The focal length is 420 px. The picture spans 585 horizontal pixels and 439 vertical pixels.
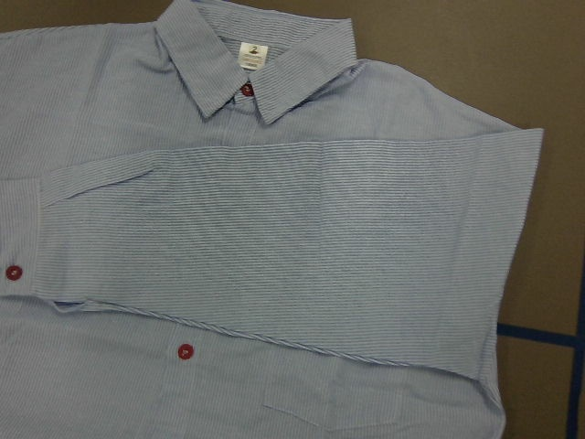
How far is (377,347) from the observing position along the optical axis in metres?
0.352

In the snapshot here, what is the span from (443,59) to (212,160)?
0.236 m

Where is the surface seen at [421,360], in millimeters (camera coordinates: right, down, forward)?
(106, 118, 349)

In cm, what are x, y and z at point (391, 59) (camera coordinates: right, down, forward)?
(9.2, -14.9, 39.9)

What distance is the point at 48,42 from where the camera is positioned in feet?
1.305

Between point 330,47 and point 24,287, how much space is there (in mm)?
345

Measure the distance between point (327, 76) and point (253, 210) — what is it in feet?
0.461

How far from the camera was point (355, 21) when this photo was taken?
0.404 metres

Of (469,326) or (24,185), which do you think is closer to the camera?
(469,326)

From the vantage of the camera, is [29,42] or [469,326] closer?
[469,326]

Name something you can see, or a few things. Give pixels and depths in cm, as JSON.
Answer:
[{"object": "chest pocket", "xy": [329, 412], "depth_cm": 34.6}]

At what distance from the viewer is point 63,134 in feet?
1.258

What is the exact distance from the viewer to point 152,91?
391 mm

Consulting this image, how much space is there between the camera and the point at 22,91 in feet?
1.276

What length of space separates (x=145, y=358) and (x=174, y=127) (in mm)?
203

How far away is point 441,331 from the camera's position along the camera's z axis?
13.79 inches

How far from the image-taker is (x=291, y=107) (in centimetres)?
38.4
